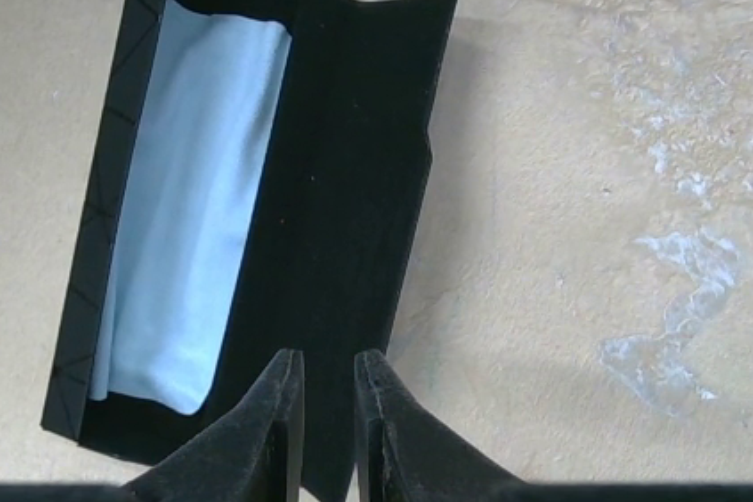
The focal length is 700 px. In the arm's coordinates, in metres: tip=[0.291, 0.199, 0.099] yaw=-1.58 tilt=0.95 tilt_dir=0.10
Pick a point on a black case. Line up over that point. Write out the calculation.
Black case: pixel (348, 155)
Where the gripper would land: (370, 351)
Error right in the image ≈ -0.005 m
Error up in the image ≈ 0.064 m
Image right, in the arm's axes = (cos(yaw), sin(yaw)) = (cos(-1.58), sin(-1.58)) = (-0.009, -1.000)
Image up, in the arm's axes = (-sin(yaw), cos(yaw)) = (1.000, -0.009)
Move = error right * image right + error up * image up = -0.005 * (-0.009, -1.000) + 0.064 * (1.000, -0.009) = (0.064, 0.004) m
New position = tip + move = (0.291, 0.199) + (0.064, 0.004) = (0.355, 0.203) m
Length of the move = sqrt(0.064^2 + 0.004^2) = 0.064 m
Lined up before moving (within 0.02 m)? 0.064 >= 0.02, so no
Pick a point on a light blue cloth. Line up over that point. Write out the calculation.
Light blue cloth: pixel (218, 68)
Where the gripper would land: (370, 351)
Error right in the image ≈ -0.049 m
Error up in the image ≈ 0.096 m
Image right, in the arm's axes = (cos(yaw), sin(yaw)) = (cos(-1.58), sin(-1.58)) = (-0.009, -1.000)
Image up, in the arm's axes = (-sin(yaw), cos(yaw)) = (1.000, -0.009)
Move = error right * image right + error up * image up = -0.049 * (-0.009, -1.000) + 0.096 * (1.000, -0.009) = (0.096, 0.048) m
New position = tip + move = (0.291, 0.199) + (0.096, 0.048) = (0.387, 0.247) m
Length of the move = sqrt(0.096^2 + 0.048^2) = 0.107 m
Lined up before moving (within 0.02 m)? 0.107 >= 0.02, so no
